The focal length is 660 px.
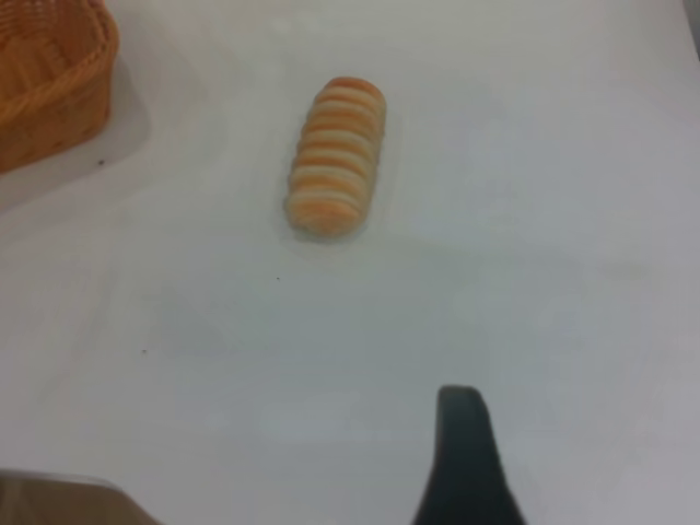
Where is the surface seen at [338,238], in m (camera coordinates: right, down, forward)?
(-0.004, -0.023, 0.516)

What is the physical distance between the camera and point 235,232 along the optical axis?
515 millimetres

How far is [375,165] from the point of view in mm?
525

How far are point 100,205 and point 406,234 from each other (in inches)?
9.46

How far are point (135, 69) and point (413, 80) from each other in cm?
25.1

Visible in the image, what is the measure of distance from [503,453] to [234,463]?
0.173 meters

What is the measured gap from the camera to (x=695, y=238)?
0.531 m

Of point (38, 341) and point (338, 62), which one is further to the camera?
point (338, 62)

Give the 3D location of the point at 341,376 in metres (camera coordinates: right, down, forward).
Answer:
(-0.002, 0.075, 0.457)

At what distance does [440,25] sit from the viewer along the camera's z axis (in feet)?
2.130

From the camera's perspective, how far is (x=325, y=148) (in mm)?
501

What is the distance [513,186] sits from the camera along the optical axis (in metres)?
0.550

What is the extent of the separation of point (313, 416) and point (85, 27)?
35.4cm

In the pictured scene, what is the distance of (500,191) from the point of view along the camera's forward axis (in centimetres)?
54.6

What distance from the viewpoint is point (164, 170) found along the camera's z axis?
0.543 m

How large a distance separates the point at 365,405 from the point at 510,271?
0.155 metres

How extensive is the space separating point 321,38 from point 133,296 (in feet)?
1.016

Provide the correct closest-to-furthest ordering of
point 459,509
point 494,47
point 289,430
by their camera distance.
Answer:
1. point 459,509
2. point 289,430
3. point 494,47

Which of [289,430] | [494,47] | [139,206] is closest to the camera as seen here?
[289,430]

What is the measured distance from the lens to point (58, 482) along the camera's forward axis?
0.414 metres

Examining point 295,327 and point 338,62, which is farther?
point 338,62

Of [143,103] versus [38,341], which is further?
[143,103]

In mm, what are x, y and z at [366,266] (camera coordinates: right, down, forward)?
(17, -1, 504)
